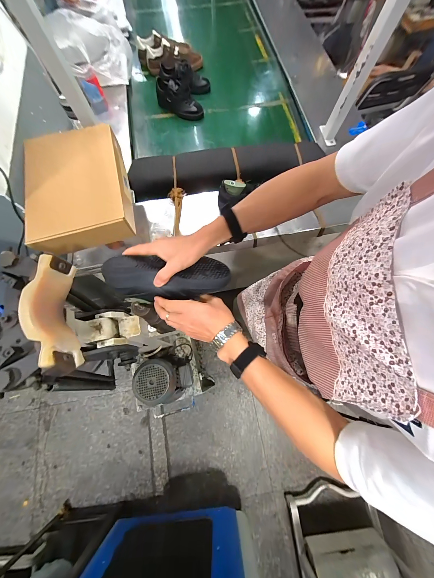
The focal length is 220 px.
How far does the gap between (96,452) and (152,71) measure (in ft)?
6.346

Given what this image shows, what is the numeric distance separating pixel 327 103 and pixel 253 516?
2.050m

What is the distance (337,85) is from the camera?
103.5 cm

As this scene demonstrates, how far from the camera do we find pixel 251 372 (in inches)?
13.43

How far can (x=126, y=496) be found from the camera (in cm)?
106.8

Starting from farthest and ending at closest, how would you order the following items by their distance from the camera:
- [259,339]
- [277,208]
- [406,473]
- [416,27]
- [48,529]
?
[416,27]
[48,529]
[259,339]
[277,208]
[406,473]

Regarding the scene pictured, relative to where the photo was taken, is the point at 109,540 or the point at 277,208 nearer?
the point at 277,208

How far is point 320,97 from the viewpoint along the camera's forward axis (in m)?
1.062

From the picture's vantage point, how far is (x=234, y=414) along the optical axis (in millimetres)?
1181

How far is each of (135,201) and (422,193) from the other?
2.815 ft

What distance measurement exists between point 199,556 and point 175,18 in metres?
3.057

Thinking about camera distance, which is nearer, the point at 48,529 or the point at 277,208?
the point at 277,208

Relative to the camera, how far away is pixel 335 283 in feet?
0.905

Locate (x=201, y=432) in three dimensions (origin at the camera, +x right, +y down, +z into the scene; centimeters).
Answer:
(-8.3, 76.4, 116.7)

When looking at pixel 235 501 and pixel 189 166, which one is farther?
pixel 235 501

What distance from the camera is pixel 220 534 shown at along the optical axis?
0.722 metres

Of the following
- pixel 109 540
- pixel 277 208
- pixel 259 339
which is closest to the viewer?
pixel 277 208

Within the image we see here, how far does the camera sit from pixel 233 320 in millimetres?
384

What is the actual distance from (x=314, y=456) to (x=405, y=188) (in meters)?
0.332

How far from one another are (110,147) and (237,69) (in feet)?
2.811

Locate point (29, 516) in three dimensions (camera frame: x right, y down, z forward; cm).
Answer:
(-88.1, 106.9, 103.0)

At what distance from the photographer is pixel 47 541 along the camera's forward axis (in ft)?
3.258

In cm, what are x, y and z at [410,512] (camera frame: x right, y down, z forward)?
(17.3, 20.0, 19.5)
